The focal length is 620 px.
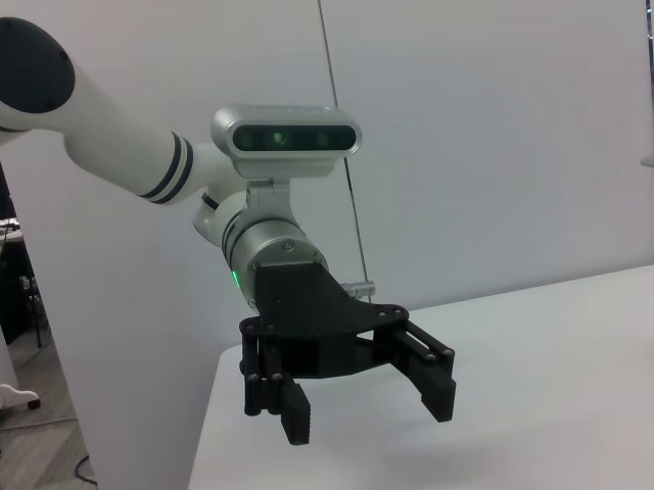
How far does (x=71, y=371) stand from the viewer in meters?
0.800

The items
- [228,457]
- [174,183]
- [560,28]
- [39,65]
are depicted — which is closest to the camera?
[39,65]

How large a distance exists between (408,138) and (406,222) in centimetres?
10.7

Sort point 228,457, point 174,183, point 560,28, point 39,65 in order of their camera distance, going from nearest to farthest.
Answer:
point 39,65, point 174,183, point 228,457, point 560,28

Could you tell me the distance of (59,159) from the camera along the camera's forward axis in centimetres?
74.3

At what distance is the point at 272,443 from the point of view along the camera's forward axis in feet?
1.763

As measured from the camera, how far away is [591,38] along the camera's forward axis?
2.471 feet

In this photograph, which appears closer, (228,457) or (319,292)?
(319,292)

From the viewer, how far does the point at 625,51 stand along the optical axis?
756mm

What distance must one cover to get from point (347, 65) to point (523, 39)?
0.702 ft

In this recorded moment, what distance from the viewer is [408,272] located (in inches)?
31.97

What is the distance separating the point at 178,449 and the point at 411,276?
1.270 ft

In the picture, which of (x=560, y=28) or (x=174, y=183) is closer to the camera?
(x=174, y=183)

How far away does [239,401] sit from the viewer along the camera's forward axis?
0.633 metres

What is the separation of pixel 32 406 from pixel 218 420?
1.894 metres

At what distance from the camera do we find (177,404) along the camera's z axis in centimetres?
81.8

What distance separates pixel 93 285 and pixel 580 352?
0.568 metres

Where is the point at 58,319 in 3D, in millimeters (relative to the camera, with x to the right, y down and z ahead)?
(-345, 92, 784)

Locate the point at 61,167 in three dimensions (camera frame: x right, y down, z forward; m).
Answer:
(-0.324, -0.094, 0.745)

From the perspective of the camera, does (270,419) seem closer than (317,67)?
Yes

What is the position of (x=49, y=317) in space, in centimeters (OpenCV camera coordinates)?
(-35.5, 9.0, 78.1)

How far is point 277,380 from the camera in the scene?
31.5 centimetres

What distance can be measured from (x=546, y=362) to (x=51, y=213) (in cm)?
58.7
